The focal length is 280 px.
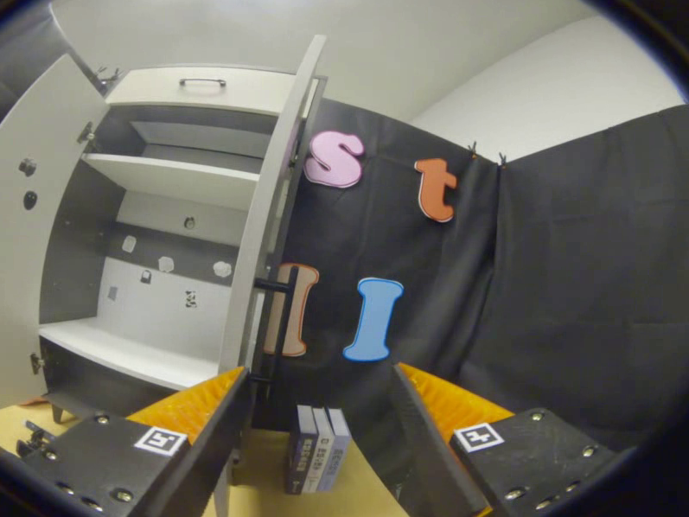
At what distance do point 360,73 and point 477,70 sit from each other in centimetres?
76.4

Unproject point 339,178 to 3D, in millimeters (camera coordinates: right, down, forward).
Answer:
(-12, -277, 814)

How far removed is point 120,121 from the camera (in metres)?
0.421

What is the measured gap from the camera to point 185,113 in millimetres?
445

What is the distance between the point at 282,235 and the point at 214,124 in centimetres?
34.6

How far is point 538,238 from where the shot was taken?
0.814m

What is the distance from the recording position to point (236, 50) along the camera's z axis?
1176 millimetres

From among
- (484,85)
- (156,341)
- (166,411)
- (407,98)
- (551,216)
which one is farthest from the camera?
(407,98)

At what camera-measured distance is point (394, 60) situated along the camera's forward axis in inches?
49.56

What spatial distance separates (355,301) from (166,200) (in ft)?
2.127

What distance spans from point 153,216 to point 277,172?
591mm

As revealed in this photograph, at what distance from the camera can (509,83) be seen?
1001 millimetres

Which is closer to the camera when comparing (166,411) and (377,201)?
(166,411)

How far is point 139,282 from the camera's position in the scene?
57.4cm

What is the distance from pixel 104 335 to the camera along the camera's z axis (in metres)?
0.440

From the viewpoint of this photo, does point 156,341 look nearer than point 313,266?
Yes

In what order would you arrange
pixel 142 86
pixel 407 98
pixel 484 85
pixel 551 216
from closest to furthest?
1. pixel 142 86
2. pixel 551 216
3. pixel 484 85
4. pixel 407 98

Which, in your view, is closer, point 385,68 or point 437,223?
point 437,223

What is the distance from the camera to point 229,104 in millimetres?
433

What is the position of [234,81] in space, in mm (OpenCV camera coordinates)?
(-221, -430, 442)

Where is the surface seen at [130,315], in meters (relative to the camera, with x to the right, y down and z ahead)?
(-0.561, 0.178, 0.557)

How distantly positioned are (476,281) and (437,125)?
4.144 feet

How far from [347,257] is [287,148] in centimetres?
63.4
